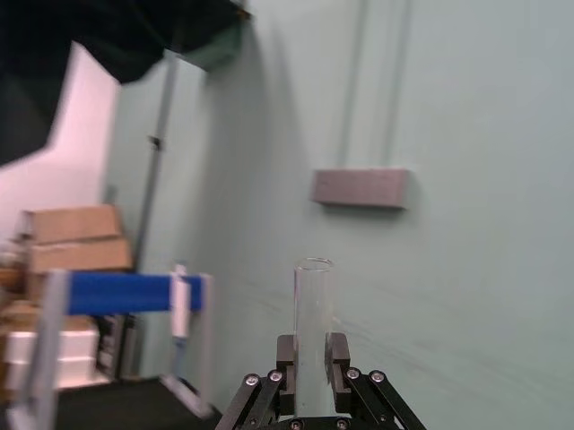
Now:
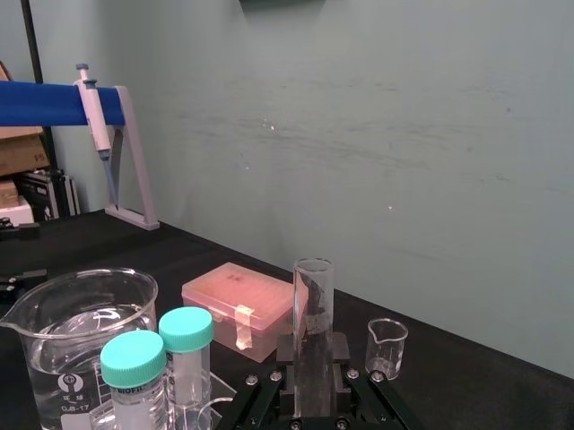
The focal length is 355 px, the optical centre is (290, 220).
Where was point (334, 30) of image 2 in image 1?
[405, 247]
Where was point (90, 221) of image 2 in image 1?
[146, 392]
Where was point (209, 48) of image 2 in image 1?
[287, 234]
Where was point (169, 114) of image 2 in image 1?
[241, 279]
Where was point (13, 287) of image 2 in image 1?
out of view
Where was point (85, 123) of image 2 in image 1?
[170, 308]
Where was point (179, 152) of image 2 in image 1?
[242, 316]
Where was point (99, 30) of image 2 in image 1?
[198, 197]
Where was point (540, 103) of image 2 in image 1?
out of view
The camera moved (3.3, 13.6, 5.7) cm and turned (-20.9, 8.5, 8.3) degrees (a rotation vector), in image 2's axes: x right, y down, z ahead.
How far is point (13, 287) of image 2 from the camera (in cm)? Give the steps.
In image 1: out of view, so can't triangulate
Depth by eye ≈ 31.6 cm
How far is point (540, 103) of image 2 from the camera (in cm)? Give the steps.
In image 1: out of view, so can't triangulate
Depth by eye ≈ 55.4 cm
